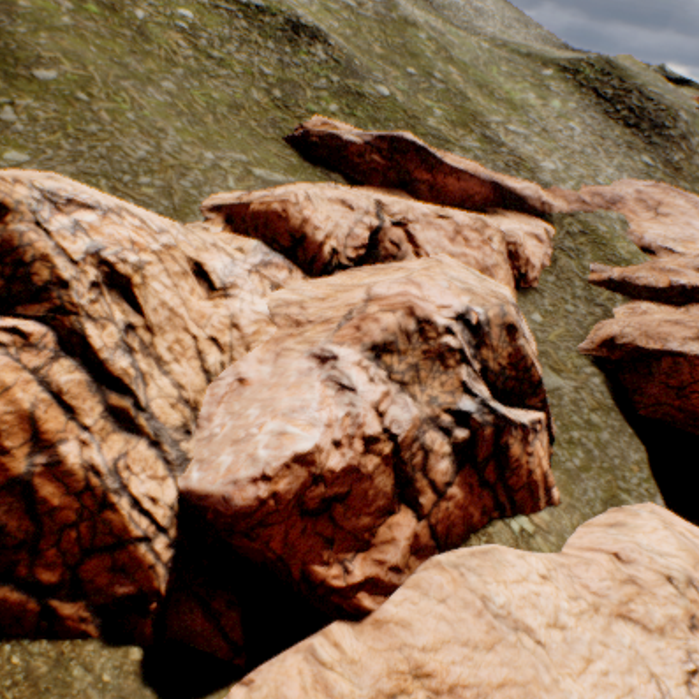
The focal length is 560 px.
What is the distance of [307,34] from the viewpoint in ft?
147

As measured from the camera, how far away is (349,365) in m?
18.6

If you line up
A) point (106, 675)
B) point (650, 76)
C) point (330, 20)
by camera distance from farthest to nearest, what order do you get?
1. point (650, 76)
2. point (330, 20)
3. point (106, 675)

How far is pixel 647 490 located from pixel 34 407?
2447 cm

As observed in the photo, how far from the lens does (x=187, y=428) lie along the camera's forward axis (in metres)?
17.6

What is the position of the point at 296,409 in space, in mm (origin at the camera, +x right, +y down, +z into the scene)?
(-1564, 1843, 16757)

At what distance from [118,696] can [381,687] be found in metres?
6.60

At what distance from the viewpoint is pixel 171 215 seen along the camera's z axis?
26713 mm

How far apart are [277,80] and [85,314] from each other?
30.3 meters

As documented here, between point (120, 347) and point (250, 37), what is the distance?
1344 inches

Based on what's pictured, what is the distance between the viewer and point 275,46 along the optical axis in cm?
4286

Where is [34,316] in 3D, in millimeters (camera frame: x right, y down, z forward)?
(-8237, -814, 15000)

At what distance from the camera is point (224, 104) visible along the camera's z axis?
3625 centimetres

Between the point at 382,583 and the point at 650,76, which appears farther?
the point at 650,76

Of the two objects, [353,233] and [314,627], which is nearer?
[314,627]

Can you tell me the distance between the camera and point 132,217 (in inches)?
762

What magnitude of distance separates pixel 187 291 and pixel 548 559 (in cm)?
1550

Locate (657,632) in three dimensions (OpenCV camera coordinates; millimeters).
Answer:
(9656, 8900, 16795)

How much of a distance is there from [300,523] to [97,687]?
20.8 ft

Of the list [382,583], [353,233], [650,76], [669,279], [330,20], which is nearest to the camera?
[382,583]

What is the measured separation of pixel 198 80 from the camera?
36.9m

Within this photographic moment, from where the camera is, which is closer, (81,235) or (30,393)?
(30,393)

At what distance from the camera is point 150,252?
18.8 metres
